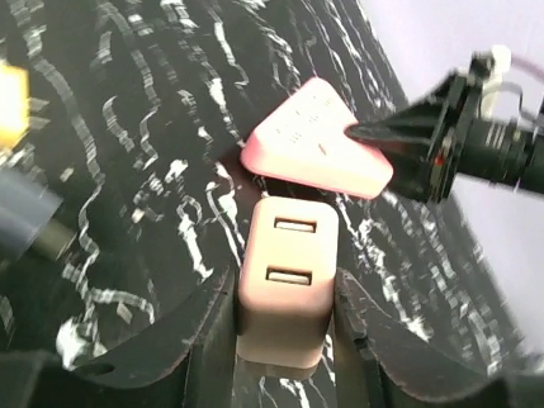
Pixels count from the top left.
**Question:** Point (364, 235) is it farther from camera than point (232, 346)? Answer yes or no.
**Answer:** yes

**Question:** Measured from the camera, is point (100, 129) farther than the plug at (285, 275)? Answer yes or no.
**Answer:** yes

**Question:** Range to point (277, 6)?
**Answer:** 56.8 cm

